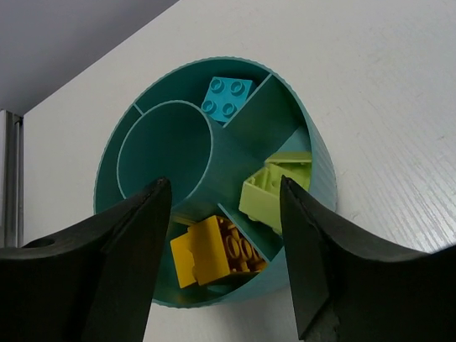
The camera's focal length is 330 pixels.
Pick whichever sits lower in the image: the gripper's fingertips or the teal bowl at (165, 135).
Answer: The gripper's fingertips.
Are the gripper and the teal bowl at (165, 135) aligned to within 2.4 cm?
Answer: No.
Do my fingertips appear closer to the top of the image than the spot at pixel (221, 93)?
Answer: No.
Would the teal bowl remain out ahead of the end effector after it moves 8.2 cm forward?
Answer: No.
